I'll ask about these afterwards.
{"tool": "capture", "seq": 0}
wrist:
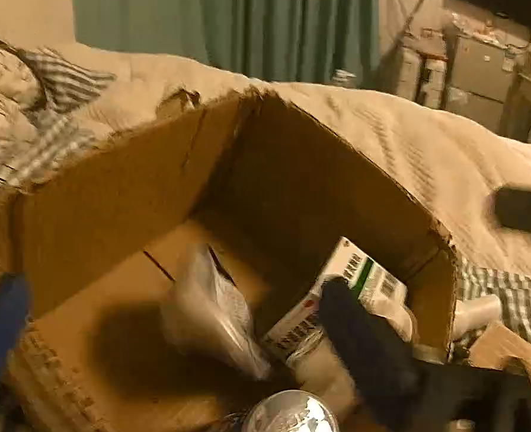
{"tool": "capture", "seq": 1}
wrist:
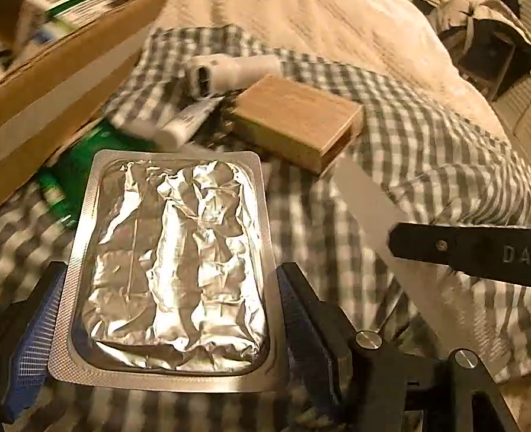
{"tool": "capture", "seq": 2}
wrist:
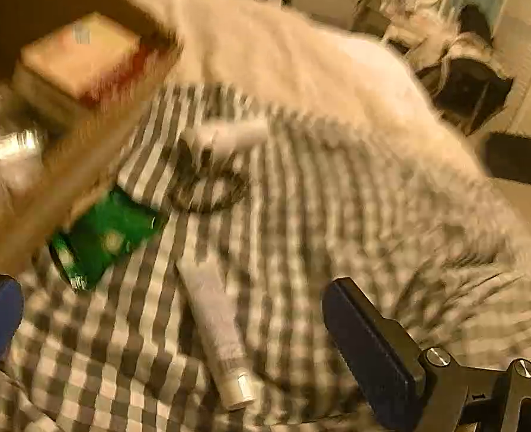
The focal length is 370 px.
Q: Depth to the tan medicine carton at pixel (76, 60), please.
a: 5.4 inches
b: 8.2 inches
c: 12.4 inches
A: b
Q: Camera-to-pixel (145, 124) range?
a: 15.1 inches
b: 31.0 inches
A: a
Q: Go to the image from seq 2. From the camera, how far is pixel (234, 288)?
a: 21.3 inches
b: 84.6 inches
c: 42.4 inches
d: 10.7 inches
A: d
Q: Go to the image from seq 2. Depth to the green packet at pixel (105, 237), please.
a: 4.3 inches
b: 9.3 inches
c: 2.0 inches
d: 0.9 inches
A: b
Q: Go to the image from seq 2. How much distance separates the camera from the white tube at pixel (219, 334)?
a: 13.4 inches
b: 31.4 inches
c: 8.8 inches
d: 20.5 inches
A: c
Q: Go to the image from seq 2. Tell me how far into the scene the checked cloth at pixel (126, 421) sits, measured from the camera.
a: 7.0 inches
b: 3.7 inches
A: a
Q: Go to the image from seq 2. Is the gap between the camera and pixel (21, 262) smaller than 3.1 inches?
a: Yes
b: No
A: b
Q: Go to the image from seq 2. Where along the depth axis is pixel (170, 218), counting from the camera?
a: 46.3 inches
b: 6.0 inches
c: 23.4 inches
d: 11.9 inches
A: d
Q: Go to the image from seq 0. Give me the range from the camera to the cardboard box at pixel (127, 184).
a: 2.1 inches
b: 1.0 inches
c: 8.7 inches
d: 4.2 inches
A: c
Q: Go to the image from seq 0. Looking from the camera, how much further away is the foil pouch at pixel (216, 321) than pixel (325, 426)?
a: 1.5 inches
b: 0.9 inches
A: a
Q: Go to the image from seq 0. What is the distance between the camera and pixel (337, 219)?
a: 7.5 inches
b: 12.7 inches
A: b
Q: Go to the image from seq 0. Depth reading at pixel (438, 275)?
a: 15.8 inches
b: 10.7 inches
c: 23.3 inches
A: b
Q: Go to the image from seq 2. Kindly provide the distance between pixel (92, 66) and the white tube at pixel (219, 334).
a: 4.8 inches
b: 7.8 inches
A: b
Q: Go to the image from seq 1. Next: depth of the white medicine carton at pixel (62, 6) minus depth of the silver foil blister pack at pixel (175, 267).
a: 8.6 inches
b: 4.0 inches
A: b
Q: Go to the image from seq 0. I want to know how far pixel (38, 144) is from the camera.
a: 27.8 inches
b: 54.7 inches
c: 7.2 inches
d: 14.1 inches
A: d
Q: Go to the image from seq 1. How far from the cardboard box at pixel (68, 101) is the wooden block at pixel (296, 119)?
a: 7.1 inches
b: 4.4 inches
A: a
